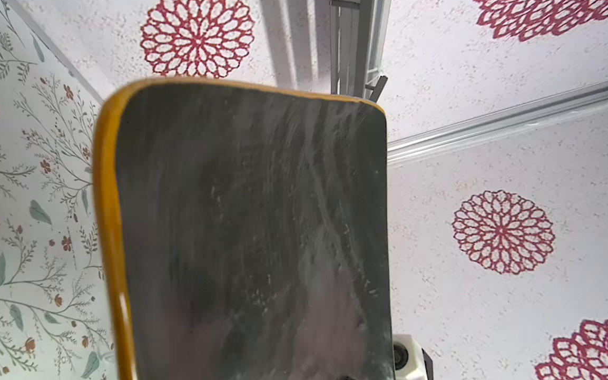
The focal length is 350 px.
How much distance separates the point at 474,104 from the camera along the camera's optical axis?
35.02 inches

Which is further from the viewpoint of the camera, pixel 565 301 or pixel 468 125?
pixel 468 125

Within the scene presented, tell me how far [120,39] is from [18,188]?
0.281m

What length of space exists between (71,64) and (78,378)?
39.7 cm

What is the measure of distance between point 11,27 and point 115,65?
0.602 ft

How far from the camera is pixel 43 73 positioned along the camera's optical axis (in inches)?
14.13

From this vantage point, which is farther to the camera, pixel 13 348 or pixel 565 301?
pixel 565 301

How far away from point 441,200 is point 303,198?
0.823 meters

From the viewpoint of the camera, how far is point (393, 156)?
0.945 meters

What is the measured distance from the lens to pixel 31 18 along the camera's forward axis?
1.216 ft

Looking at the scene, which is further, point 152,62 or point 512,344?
point 512,344

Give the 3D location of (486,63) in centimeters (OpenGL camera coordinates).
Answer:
(30.5, 20.7, -77.1)

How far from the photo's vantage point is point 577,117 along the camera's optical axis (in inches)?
38.03

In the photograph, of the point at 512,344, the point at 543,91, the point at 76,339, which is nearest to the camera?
the point at 76,339

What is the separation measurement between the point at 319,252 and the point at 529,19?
2.274ft

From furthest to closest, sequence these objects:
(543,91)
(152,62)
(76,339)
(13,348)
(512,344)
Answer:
(543,91) > (512,344) > (152,62) > (76,339) > (13,348)

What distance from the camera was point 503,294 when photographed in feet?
2.744

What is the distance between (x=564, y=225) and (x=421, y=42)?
48.7cm

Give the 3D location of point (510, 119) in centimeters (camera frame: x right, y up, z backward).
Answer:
(42.5, 13.8, -95.0)

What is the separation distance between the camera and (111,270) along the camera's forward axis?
0.213ft

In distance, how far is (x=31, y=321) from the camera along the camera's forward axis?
0.254 metres

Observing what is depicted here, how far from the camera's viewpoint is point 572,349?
802 mm

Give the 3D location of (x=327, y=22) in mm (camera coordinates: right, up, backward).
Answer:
(26, 231, -576)
